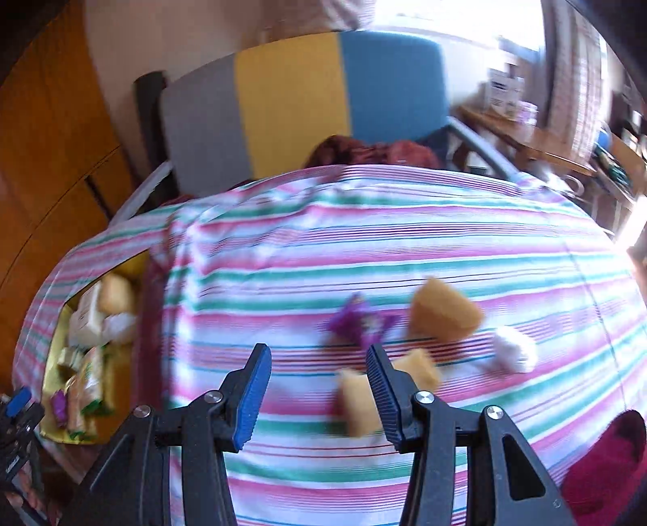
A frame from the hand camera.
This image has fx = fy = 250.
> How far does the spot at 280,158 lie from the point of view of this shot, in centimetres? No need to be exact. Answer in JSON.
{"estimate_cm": 83}
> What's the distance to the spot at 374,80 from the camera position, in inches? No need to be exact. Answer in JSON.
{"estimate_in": 24}
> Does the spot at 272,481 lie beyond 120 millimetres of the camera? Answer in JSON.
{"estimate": true}
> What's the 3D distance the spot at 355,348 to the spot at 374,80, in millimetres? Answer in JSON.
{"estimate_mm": 849}
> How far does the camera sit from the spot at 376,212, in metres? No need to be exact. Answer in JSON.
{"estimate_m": 0.36}
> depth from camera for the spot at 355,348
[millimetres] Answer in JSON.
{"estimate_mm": 238}
